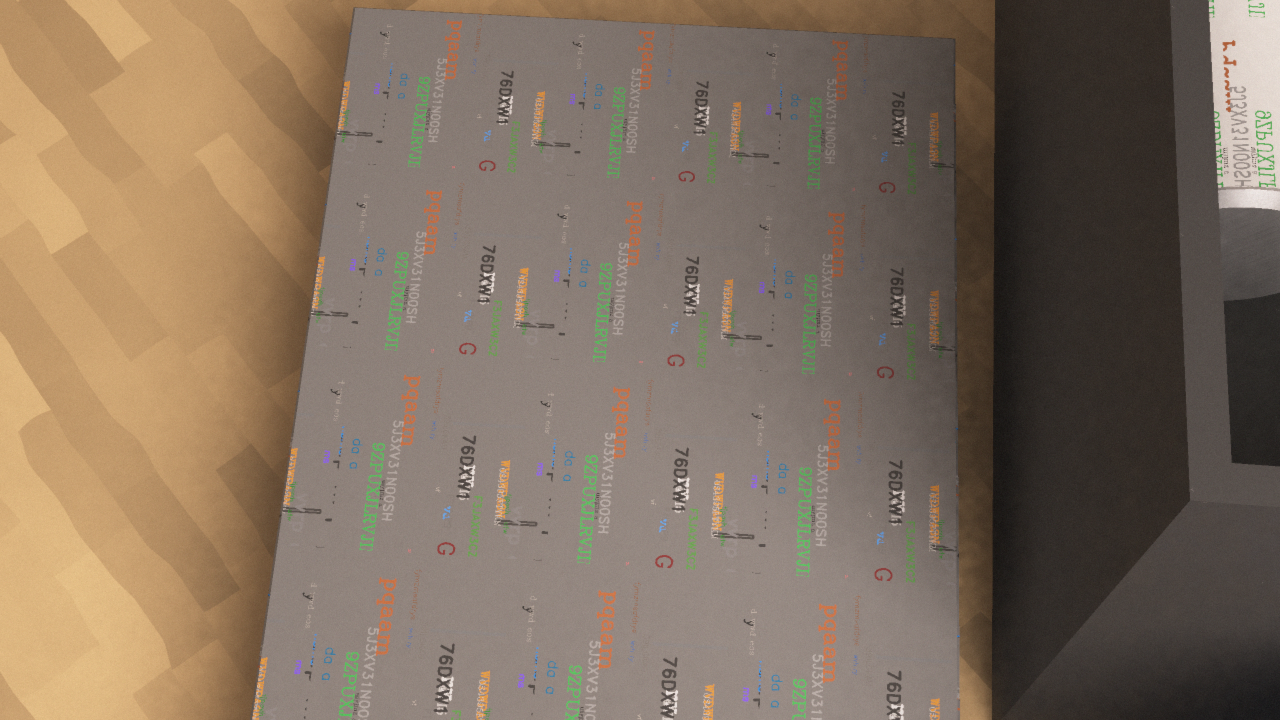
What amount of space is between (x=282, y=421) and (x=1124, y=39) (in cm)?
29.8

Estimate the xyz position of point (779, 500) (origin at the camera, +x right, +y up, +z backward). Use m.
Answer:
(0.040, -0.041, -0.531)

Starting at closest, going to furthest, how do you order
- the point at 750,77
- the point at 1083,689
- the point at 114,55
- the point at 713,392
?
the point at 1083,689
the point at 713,392
the point at 750,77
the point at 114,55

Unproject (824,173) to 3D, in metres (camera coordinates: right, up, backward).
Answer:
(0.058, 0.058, -0.573)

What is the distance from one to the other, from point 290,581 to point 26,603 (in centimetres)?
11.0

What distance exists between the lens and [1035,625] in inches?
19.87

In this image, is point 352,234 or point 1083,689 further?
point 352,234

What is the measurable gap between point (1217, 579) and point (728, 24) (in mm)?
322

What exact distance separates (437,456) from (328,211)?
3.50 inches

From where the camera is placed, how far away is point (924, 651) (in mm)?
514

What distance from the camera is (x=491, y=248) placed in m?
0.563

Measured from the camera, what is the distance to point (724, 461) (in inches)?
21.09

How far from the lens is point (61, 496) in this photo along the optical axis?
1.939 ft

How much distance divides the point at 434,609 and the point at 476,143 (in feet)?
0.495

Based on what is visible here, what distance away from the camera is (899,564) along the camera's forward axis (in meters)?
0.523

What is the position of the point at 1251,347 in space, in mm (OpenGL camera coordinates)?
(203, 4, -608)

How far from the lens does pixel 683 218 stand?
22.32 inches

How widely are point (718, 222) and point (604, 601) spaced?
0.411 ft

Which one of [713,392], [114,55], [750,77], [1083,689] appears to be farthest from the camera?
[114,55]

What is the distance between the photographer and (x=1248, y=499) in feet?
1.177

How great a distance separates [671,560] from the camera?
52.4cm

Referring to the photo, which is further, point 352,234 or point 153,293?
point 153,293

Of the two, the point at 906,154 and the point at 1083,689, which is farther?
the point at 906,154
